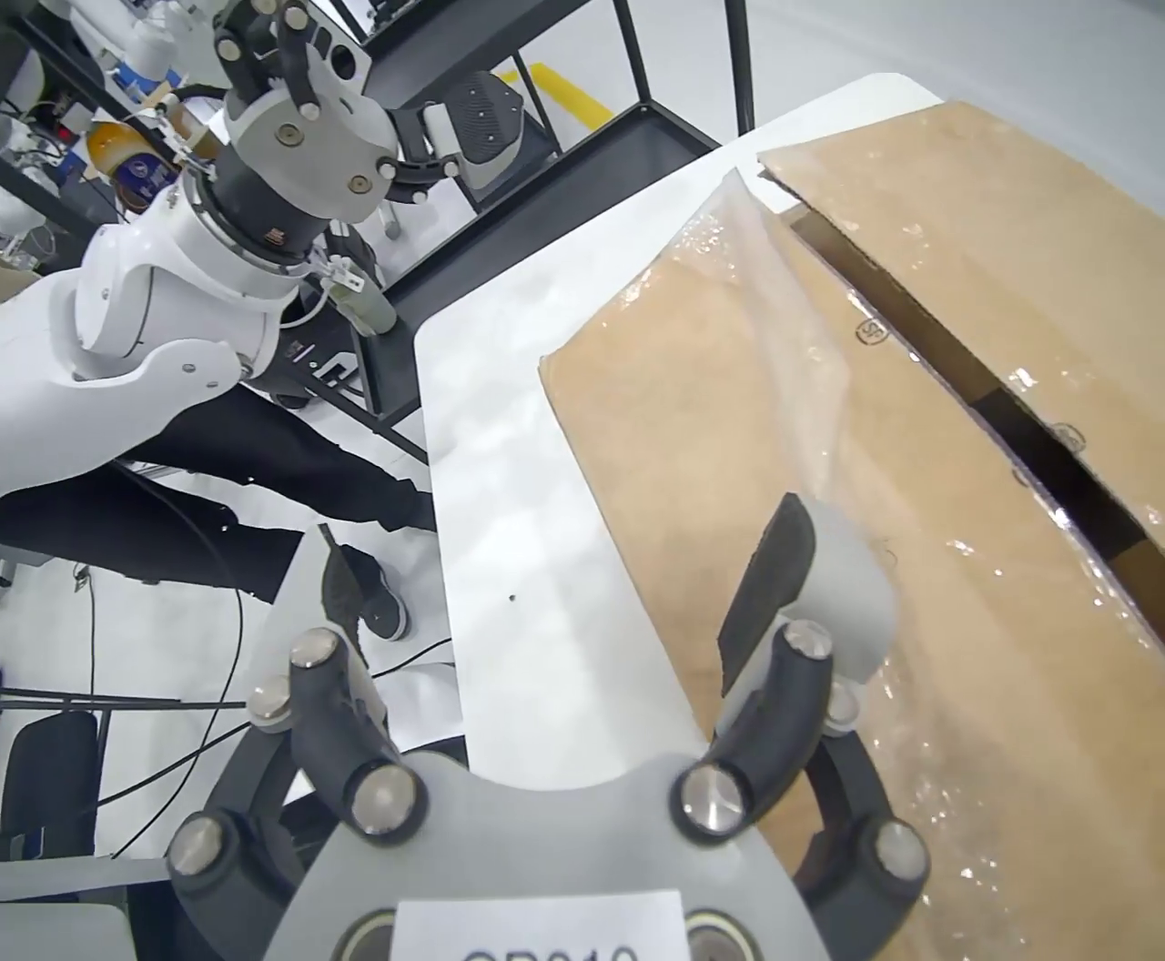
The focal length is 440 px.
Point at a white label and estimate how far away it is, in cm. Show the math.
Pixel: (612, 925)
Endpoints: (394, 925), (684, 925)
Size in pixels = 684 - 394 = 290 px
Real size: about 3.5 cm
Distance from the camera = focal length * real size / size in pixels = 440 * 3.5 / 290 = 5.3 cm
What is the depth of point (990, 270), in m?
0.141
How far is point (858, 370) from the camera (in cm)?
14.4
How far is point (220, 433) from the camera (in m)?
0.636
